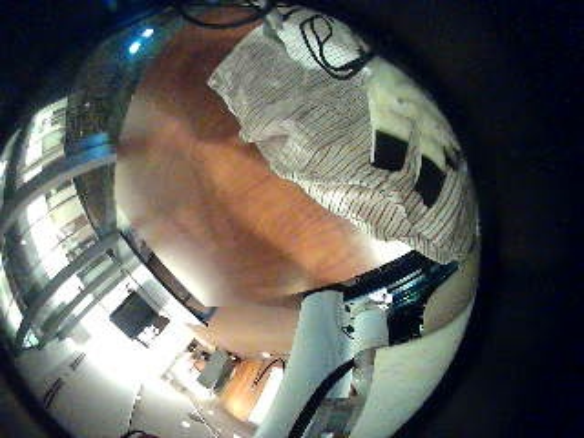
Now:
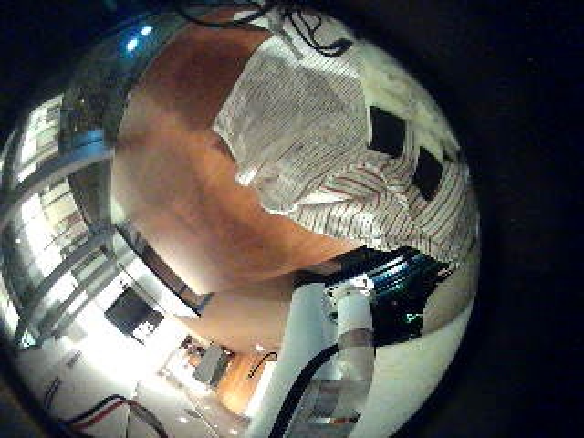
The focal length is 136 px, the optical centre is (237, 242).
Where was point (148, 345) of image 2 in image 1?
[153, 349]
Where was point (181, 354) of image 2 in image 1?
[186, 358]
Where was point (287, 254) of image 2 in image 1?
[300, 269]
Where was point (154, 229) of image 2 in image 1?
[159, 235]
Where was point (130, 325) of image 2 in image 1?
[135, 329]
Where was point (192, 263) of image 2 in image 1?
[199, 273]
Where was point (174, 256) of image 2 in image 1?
[179, 264]
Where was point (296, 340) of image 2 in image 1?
[305, 349]
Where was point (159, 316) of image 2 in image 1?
[165, 320]
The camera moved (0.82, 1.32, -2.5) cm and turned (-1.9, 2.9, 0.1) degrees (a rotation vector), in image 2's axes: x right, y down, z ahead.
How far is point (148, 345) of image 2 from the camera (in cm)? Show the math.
Match in image 1: (153, 349)
Lens distortion: too large to triangulate
Depth ≈ 418.6 cm
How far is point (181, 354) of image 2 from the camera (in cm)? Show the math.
Match in image 1: (186, 358)
Lens distortion: too large to triangulate
Depth ≈ 548.9 cm
